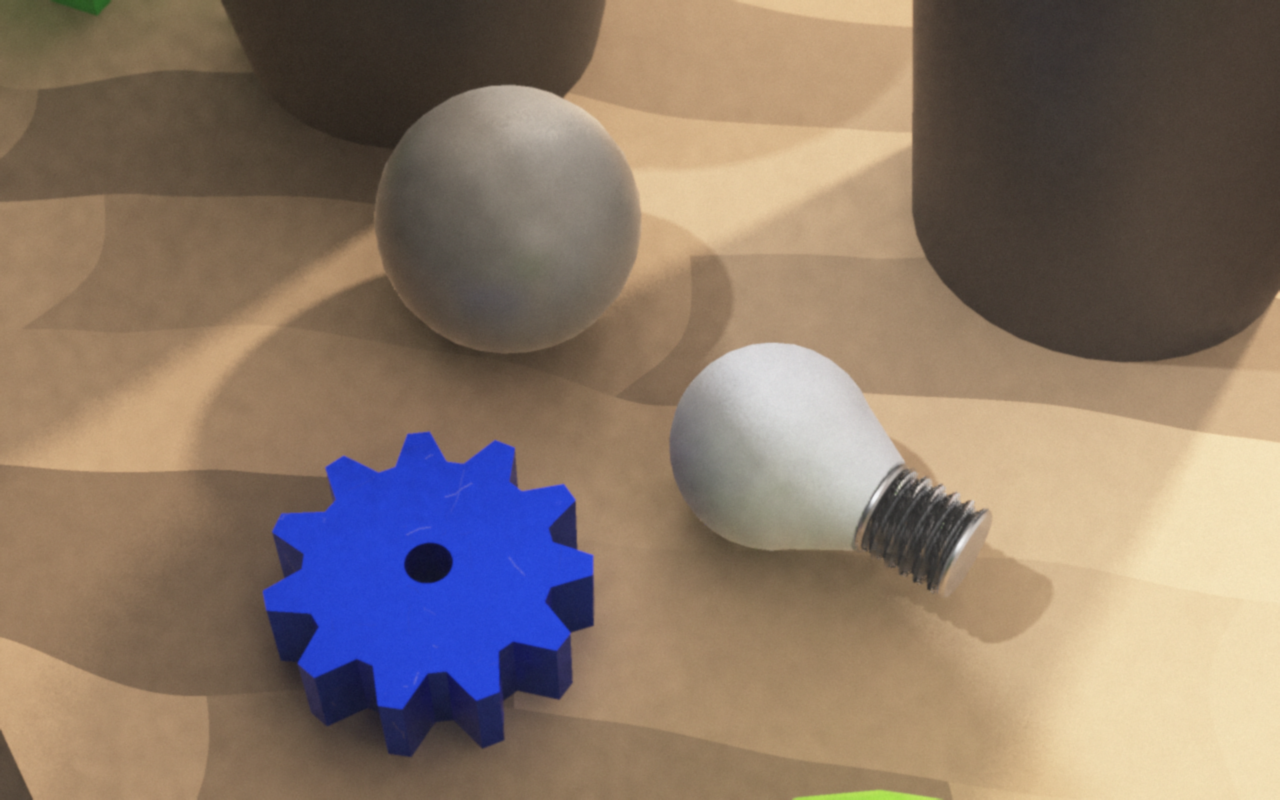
1. Distance, the bulb near (813, 468) to the ball near (508, 219)? Report lengths in millimeters.
around 55 mm
2. Find the distance between the surface at (707, 486) and the camera. Report lengths in millimeters.
around 252 mm
3. From the surface at (1138, 184), how far is the gear near (431, 593)? Report lengths in millimeters.
around 110 mm
4. Compute the depth of the bulb near (813, 468) in camera coordinates. Report lengths in millimeters.
around 248 mm
5. How far is the surface at (369, 238) away from the surface at (252, 73)? Report lengths in millimeters.
around 46 mm
6. Distance of the ball near (508, 219) from the lens? Report lengths in millimeters.
around 260 mm
7. Can you tell me which is farther away, the gear near (431, 593) or the surface at (369, 238)?
the surface at (369, 238)
8. From the surface at (925, 372), how far is the surface at (707, 486)? Report lengths in millimeters.
around 53 mm
